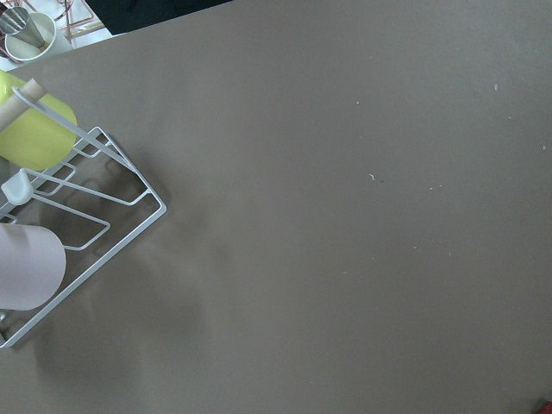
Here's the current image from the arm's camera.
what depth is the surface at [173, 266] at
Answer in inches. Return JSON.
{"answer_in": 17.0}

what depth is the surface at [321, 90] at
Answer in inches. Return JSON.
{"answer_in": 17.9}

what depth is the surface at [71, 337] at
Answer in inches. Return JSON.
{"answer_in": 16.8}

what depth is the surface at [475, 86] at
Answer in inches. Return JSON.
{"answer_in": 17.1}

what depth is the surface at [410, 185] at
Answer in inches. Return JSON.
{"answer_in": 16.5}

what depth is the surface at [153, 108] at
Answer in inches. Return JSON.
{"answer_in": 18.8}

